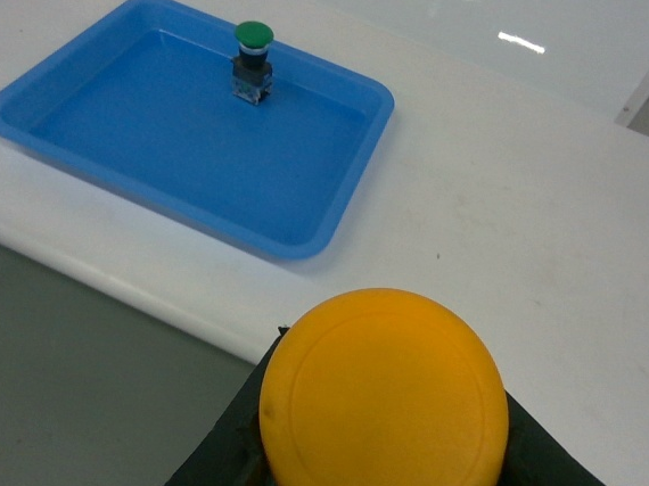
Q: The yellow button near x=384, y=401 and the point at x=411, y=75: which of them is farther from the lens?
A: The point at x=411, y=75.
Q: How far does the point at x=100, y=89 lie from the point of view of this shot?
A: Approximately 46.1 cm.
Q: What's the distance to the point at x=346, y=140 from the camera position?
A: Approximately 48.1 cm.
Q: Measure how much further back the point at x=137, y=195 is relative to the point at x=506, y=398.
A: Approximately 29.3 cm.
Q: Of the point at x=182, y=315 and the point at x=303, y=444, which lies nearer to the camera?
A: The point at x=303, y=444.
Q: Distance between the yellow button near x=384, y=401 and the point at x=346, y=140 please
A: Approximately 43.6 cm.
